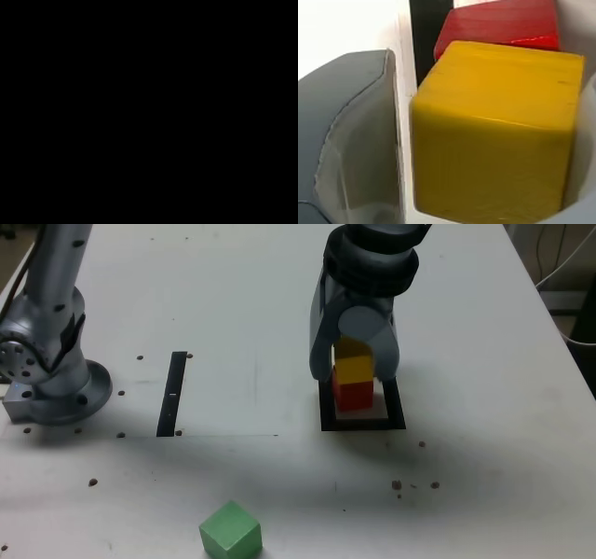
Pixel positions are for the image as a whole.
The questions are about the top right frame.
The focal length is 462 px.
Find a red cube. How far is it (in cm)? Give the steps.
Position in the image: (498, 23)
Edges: (442, 30), (559, 21)
Size in the image = sqrt((559 - 442)**2 + (30 - 21)**2) = 117 px
Real size ~ 4.0 cm
Depth = focal length * real size / size in the image = 462 * 4.0 / 117 = 15.8 cm
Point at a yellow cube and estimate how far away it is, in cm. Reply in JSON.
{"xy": [494, 131], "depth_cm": 11.0}
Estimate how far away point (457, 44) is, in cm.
14.3
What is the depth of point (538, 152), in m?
0.11
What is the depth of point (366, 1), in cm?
19.3
